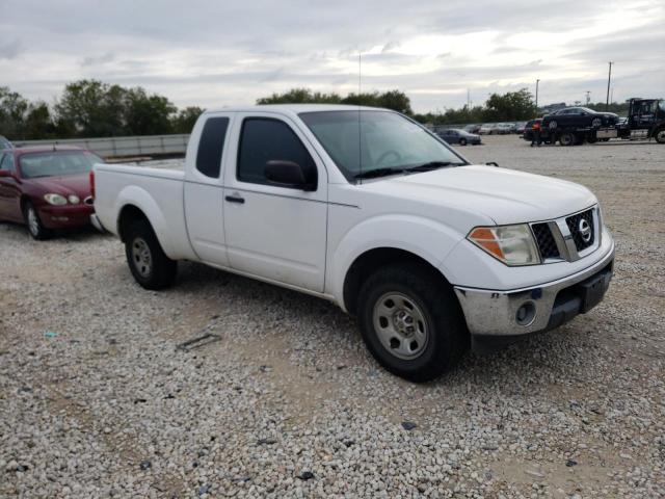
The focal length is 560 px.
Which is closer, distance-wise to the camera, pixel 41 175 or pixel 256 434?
pixel 256 434

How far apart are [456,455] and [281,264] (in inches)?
82.9

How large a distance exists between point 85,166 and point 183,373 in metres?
7.51

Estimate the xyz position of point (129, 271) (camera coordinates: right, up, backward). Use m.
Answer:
(-2.61, -0.29, -7.16)

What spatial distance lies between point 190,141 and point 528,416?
385cm

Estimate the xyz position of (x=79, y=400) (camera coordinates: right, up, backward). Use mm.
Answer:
(-1736, -1037, -3824)

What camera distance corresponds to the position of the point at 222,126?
5082 millimetres

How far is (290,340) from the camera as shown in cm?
468

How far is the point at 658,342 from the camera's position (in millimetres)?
4305

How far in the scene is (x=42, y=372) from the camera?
14.0 feet

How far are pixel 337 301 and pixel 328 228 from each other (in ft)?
1.86

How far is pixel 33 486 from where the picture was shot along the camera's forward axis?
2.97 m

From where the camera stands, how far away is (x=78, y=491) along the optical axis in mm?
2918

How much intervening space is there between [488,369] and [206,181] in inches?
115

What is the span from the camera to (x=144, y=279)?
618 cm

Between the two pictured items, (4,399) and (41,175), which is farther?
(41,175)

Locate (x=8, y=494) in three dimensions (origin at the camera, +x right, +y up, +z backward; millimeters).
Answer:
(-1689, -1277, -2908)

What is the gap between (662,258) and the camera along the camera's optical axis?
647 cm

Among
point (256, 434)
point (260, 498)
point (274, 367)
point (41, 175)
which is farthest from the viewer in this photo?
point (41, 175)

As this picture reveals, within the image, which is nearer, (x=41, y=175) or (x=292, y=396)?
(x=292, y=396)

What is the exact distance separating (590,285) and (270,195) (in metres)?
2.45

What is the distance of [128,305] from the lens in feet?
19.0

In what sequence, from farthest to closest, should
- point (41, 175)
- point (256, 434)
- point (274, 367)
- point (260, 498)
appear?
point (41, 175), point (274, 367), point (256, 434), point (260, 498)
